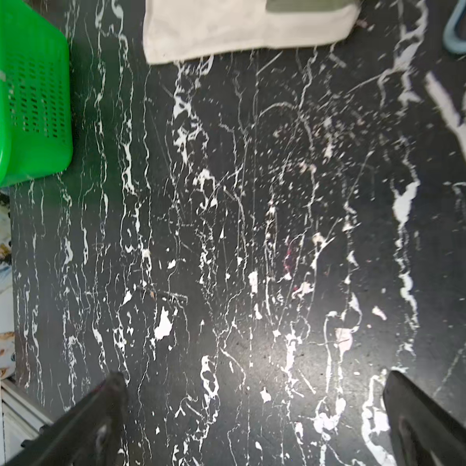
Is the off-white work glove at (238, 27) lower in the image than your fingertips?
No.
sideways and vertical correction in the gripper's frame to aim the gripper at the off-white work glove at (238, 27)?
It's 2.0 cm left and 14.3 cm up.
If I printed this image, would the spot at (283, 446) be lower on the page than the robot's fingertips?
Yes.
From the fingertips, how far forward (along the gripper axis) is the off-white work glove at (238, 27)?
I'd say 24.2 cm.
